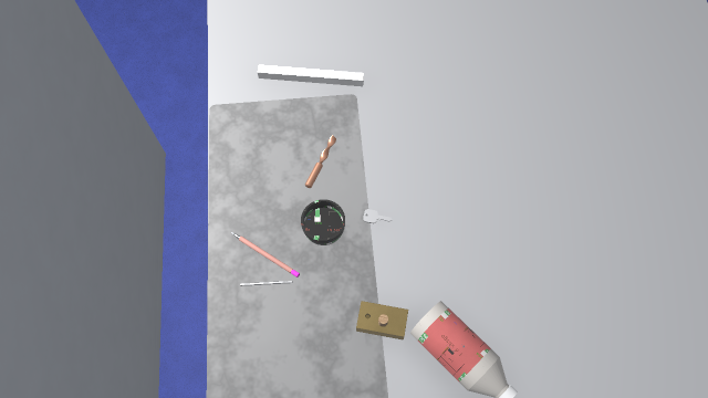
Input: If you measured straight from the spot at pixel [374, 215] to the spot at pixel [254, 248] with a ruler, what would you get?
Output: approximately 19.6 centimetres
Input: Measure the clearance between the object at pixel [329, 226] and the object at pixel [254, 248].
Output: approximately 5.2 centimetres
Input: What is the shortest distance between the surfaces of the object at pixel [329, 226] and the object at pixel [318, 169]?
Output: approximately 3.6 centimetres
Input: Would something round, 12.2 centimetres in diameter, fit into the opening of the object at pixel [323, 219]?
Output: nope
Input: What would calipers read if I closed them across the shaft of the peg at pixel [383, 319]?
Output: approximately 1.4 centimetres
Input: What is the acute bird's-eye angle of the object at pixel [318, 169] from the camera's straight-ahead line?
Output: approximately 25 deg
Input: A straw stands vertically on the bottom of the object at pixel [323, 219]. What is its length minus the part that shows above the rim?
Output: approximately 2.2 centimetres
